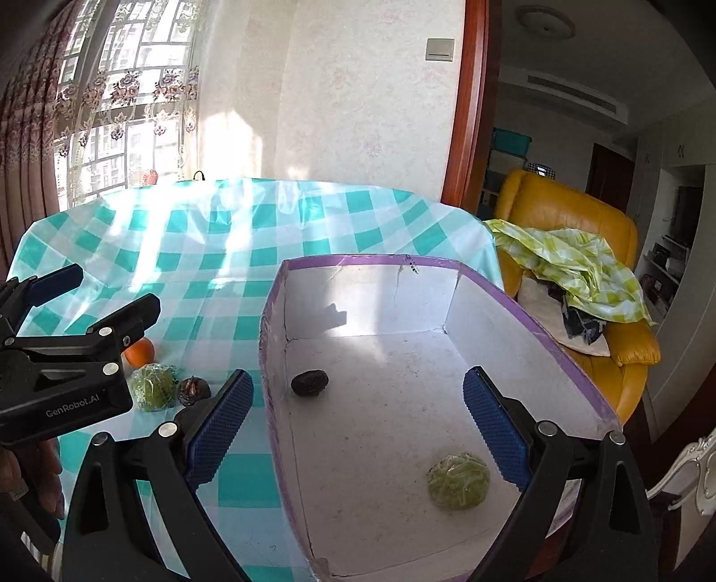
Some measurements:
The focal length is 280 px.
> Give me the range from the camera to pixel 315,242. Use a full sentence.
The scene depth at pixel 315,242 is 58.5 cm.
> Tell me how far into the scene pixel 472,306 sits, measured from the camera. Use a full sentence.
In this image, the depth of pixel 472,306 is roughly 34.7 cm.
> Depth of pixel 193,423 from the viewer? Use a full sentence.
The camera sees pixel 193,423 at a depth of 6.6 cm.
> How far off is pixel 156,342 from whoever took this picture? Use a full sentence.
From the look of it, pixel 156,342 is 31.0 cm from the camera.
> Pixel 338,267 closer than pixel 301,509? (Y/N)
N
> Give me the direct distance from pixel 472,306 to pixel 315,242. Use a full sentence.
From pixel 472,306 to pixel 315,242 it is 36.5 cm.
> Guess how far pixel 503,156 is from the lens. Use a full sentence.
The camera sees pixel 503,156 at a depth of 323.8 cm.
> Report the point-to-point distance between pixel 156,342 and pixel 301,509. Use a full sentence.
The direct distance between pixel 156,342 and pixel 301,509 works out to 29.7 cm.
